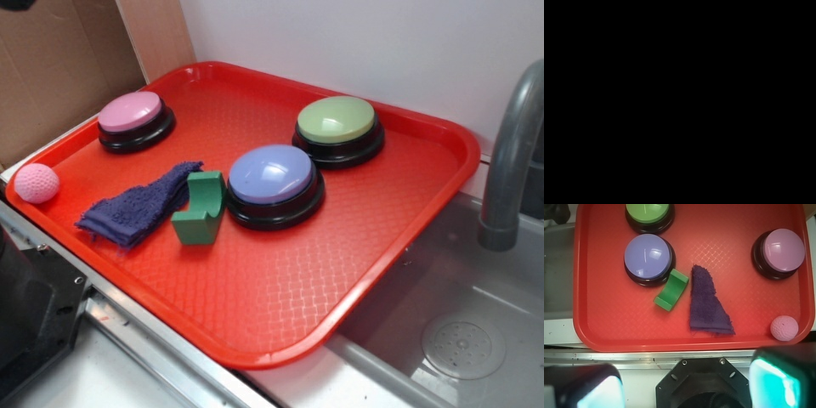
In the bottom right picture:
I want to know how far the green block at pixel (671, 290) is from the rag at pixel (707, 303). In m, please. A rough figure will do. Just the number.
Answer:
0.06
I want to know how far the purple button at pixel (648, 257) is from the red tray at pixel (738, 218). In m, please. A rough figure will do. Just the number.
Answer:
0.18
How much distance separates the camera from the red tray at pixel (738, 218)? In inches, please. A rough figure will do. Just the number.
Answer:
12
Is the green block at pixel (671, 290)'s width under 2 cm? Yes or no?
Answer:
No.
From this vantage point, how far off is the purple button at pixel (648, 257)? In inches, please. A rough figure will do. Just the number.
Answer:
10
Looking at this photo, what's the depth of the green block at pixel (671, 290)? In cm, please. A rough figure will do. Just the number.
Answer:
28
